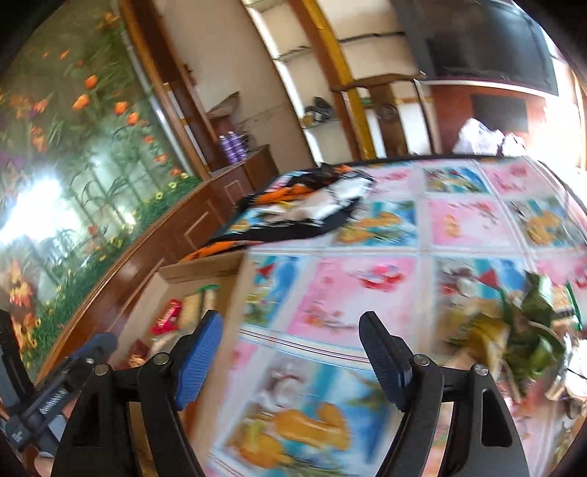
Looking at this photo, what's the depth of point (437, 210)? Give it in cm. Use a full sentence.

The camera sees point (437, 210) at a depth of 29.2 centimetres.

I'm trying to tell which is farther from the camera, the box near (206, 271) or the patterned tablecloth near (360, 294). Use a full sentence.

Between the box near (206, 271) and the patterned tablecloth near (360, 294), the more distant from the lens is the box.

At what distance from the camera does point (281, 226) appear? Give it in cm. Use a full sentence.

Point (281, 226) lies at roughly 37.8 centimetres from the camera.

